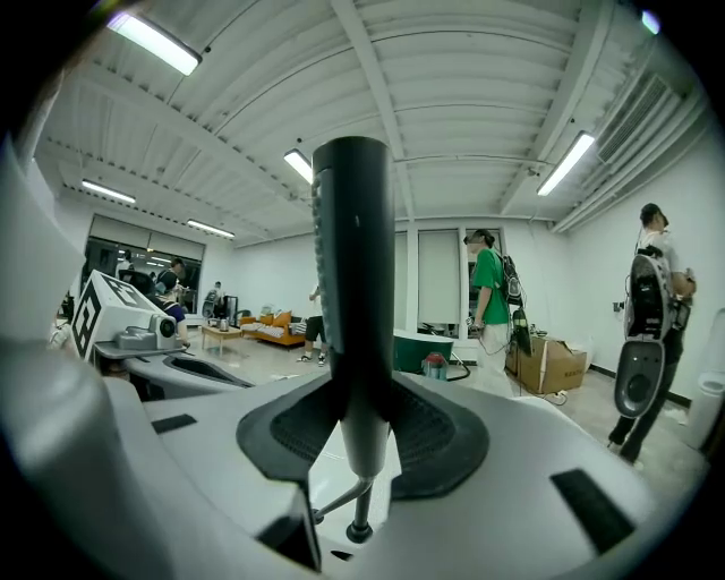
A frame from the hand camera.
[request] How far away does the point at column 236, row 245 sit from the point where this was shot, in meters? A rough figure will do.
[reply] 4.89m
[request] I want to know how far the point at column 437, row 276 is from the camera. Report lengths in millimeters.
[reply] 3230mm
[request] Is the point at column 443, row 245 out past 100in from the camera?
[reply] yes
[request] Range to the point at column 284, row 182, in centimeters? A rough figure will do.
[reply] 244cm
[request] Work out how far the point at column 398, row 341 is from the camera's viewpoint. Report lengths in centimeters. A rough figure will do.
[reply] 251cm
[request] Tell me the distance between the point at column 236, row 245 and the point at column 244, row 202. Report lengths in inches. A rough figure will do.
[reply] 108in
